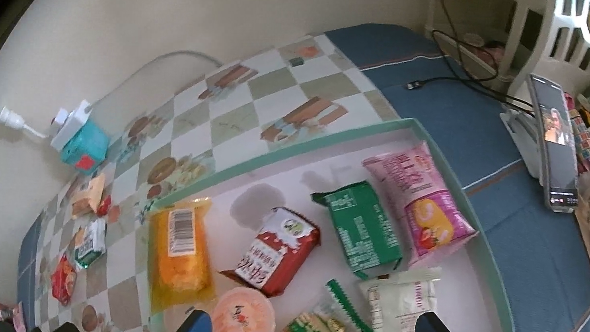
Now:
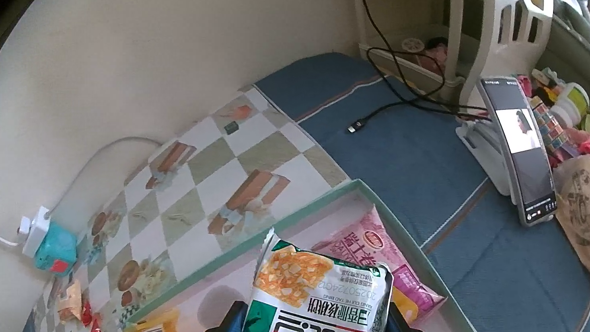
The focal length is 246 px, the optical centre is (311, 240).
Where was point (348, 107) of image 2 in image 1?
[408, 69]
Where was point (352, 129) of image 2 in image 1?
[410, 86]
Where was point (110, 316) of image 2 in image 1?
[131, 208]
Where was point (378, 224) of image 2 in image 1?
[428, 154]
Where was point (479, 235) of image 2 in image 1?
[507, 200]
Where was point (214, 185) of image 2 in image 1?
[273, 102]
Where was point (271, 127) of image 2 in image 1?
[336, 69]
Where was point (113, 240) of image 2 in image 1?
[152, 140]
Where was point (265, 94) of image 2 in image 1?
[333, 42]
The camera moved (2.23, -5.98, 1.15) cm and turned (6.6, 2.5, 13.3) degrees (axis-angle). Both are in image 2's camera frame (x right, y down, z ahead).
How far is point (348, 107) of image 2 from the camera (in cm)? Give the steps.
Match in image 1: (408, 69)
Lens distortion: too large to triangulate
Estimated depth ≈ 29.5 cm
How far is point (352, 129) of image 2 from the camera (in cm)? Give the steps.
Match in image 1: (410, 86)
Lens distortion: too large to triangulate
Estimated depth ≈ 27.4 cm
